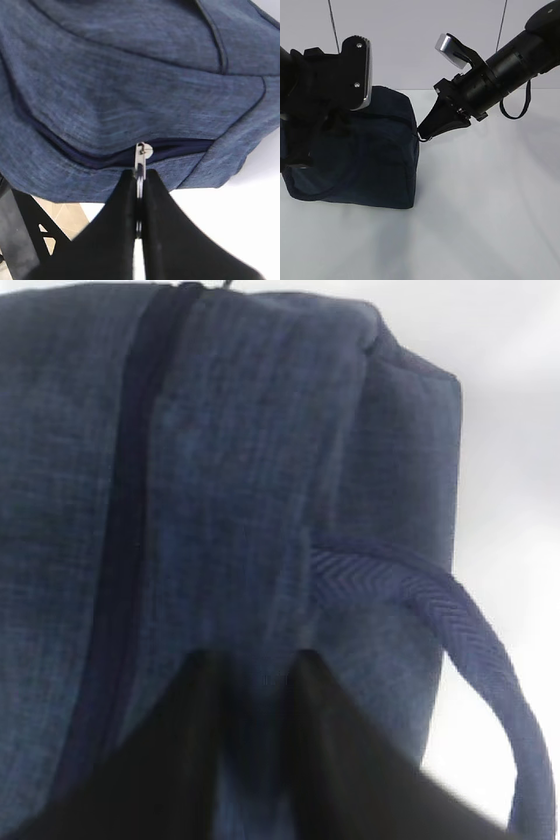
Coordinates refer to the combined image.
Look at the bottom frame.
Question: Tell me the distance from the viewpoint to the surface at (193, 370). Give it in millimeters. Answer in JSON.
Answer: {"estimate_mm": 112}

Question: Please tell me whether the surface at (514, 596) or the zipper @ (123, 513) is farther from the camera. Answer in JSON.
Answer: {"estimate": "surface at (514, 596)"}

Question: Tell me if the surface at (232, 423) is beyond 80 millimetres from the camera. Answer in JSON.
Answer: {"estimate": true}

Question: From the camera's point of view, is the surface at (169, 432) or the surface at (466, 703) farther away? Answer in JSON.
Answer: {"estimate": "surface at (466, 703)"}

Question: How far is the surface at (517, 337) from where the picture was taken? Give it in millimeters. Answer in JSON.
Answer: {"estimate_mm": 207}

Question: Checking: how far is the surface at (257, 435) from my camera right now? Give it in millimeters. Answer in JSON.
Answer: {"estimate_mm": 110}

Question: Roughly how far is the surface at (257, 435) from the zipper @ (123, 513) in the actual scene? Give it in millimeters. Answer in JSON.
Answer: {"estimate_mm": 31}

